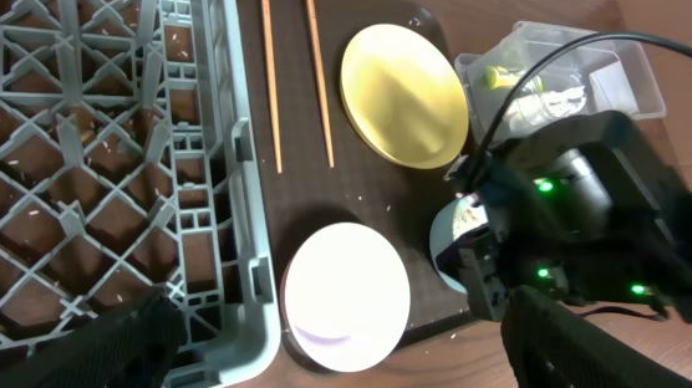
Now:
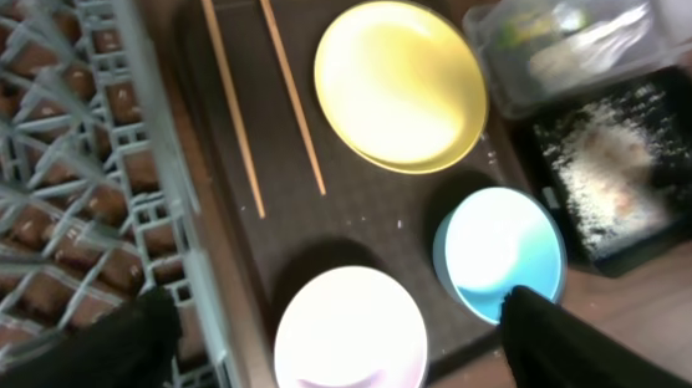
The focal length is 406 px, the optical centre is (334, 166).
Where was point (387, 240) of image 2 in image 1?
[378, 219]
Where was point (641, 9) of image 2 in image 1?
[581, 89]
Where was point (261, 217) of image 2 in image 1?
[279, 172]
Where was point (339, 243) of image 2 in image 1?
[339, 210]
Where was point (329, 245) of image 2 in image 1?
[330, 211]
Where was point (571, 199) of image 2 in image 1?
hidden
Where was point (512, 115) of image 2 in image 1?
[483, 143]
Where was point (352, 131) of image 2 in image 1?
[362, 121]
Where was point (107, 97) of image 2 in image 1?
[165, 34]
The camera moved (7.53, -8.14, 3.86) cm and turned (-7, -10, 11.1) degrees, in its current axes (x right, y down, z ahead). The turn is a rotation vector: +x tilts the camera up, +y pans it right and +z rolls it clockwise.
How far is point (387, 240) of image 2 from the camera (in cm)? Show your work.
In image 1: (378, 219)
Lens distortion: small
Corrected for the turn = (378, 219) rotated by (7, 10, -11.1) degrees = (456, 154)
Parallax in y = 154 - 240 = -86 px
Pixels from centre = 154 - 166 = -12 px
Depth = (focal length * move down - pixels from centre * move ahead) / parallax = (406 * (-8.14) - (-12) * 3.86) / (-86) = (-3304.84 - (-46.32)) / (-86) = -3258.52 / (-86) = 37.9 cm
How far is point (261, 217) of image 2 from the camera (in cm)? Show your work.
In image 1: (279, 172)
Lens distortion: small
Corrected for the turn = (279, 172) rotated by (7, 10, -11.1) degrees = (347, 126)
Parallax in y = 126 - 217 = -91 px
Pixels from centre = 126 - 166 = -40 px
Depth = (focal length * move down - pixels from centre * move ahead) / parallax = (406 * (-8.14) - (-40) * 3.86) / (-91) = (-3304.84 - (-154.4)) / (-91) = -3150.44 / (-91) = 34.6 cm
